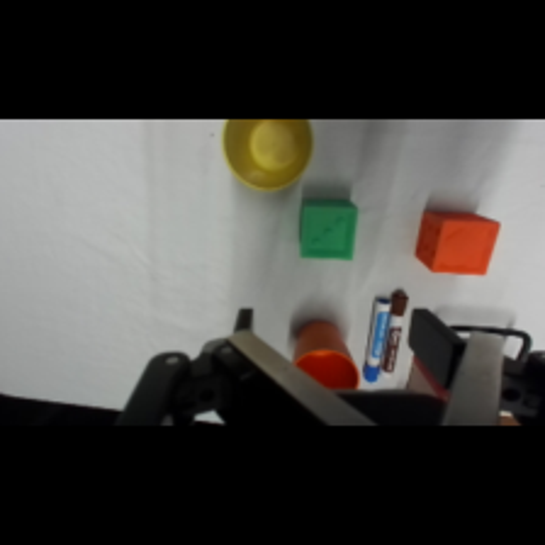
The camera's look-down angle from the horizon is 70 degrees.
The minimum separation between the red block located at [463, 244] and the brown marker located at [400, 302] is 50mm.
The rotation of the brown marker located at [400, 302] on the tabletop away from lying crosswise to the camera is 88 degrees.
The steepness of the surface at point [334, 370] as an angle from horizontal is 59 degrees.
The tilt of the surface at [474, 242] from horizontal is 1 degree.
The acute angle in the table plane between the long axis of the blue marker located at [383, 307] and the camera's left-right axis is 87 degrees.
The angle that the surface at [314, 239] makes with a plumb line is 88 degrees.
